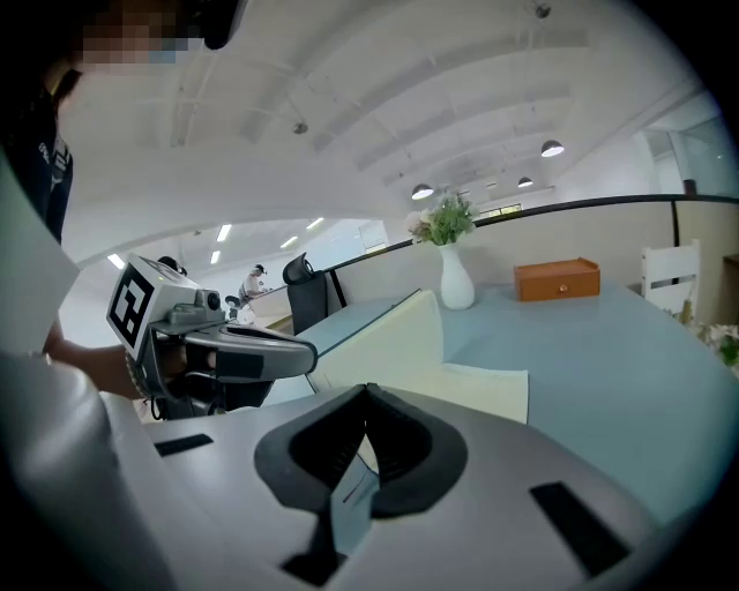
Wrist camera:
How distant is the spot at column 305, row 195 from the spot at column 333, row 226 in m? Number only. 2.84
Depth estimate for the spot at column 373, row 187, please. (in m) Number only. 3.99
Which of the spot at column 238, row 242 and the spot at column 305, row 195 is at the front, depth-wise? spot at column 305, row 195
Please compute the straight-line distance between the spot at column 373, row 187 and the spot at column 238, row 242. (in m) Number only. 3.92
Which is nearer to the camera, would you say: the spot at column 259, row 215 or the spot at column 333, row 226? spot at column 259, row 215
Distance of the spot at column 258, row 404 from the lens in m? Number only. 0.14
